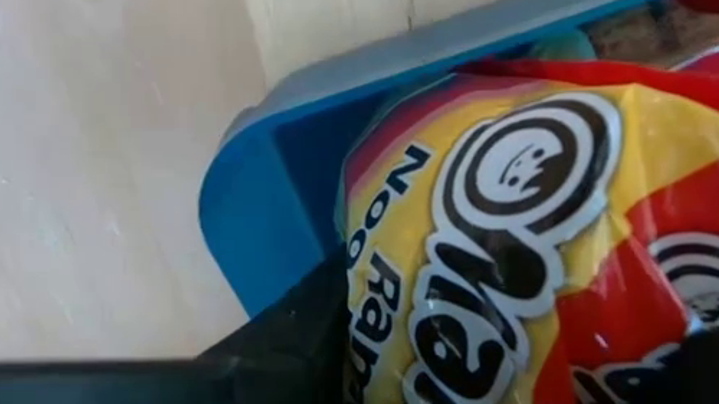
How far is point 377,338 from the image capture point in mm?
67

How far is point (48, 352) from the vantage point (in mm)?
155

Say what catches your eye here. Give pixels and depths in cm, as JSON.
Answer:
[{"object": "red-and-yellow noodle packet", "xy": [552, 246], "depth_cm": 5.7}]

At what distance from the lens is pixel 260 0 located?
0.404 ft

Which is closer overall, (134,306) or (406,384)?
(406,384)

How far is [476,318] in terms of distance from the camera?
0.060 metres

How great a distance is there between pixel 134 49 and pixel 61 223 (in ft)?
0.184

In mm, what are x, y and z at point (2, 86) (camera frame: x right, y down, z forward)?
(-91, -30, 122)

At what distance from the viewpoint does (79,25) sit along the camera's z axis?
0.119 m

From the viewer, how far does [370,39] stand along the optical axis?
131 millimetres

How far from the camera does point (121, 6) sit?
0.119m

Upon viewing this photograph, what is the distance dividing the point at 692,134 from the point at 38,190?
0.153m

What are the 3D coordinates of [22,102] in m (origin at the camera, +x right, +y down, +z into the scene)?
(-0.088, -0.026, 0.124)

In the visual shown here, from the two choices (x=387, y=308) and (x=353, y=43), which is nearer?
(x=387, y=308)

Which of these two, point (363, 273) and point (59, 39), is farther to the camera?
point (59, 39)

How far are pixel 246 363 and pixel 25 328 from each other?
150 millimetres

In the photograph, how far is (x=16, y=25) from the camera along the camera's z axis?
11.7 cm
